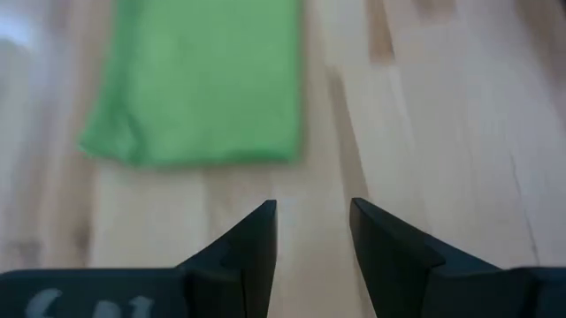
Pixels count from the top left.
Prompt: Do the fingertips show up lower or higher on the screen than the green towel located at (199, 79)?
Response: lower

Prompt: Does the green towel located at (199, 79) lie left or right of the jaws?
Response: left

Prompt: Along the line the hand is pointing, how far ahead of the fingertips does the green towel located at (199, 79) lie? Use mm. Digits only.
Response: 115

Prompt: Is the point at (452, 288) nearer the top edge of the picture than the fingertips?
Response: no

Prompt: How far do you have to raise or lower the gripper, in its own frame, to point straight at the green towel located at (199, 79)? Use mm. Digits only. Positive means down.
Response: -41

